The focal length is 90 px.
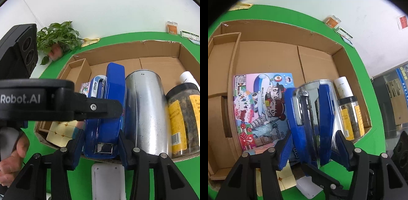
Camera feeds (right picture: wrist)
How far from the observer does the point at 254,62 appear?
186 millimetres

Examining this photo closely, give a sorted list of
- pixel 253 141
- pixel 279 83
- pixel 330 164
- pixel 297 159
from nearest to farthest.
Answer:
pixel 253 141, pixel 297 159, pixel 279 83, pixel 330 164

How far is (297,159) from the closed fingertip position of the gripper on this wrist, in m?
0.065

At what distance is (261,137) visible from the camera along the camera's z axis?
0.407 feet

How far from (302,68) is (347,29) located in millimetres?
736

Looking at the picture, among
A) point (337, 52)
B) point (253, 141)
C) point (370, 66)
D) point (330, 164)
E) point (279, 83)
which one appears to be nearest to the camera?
point (253, 141)

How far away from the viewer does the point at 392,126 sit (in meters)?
1.528

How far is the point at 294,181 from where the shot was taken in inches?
3.21

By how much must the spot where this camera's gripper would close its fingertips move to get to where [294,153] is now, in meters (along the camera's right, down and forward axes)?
(-0.033, 0.045, 0.012)

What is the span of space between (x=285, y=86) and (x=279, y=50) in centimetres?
13.2

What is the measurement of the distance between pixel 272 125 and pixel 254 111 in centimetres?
3.7

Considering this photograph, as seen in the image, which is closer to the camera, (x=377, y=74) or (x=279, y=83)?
(x=279, y=83)

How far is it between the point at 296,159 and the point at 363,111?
9.74 inches

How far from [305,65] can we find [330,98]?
0.195 metres

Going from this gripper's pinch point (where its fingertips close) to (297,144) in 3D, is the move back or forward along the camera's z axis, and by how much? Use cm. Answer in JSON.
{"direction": "back", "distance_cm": 2.4}

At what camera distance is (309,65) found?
10.64 inches

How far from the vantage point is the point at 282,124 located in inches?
5.89

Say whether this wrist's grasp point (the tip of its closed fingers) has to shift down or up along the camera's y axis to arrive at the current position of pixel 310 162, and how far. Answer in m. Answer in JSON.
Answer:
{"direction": "down", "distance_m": 0.032}

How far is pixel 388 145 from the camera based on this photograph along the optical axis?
1.534 m

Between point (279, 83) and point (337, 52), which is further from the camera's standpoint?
point (337, 52)

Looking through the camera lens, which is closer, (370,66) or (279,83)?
(279,83)

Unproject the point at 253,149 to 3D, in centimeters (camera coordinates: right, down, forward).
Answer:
(-7.9, 6.7, 10.3)

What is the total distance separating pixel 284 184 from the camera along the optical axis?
74 mm

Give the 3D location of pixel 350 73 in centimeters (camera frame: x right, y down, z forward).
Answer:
(14.7, -9.6, 29.6)

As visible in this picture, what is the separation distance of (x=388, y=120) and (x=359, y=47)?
6.249 feet

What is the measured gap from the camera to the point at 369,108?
1.407 feet

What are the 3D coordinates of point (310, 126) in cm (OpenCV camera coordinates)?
(0.3, 3.3, 11.2)
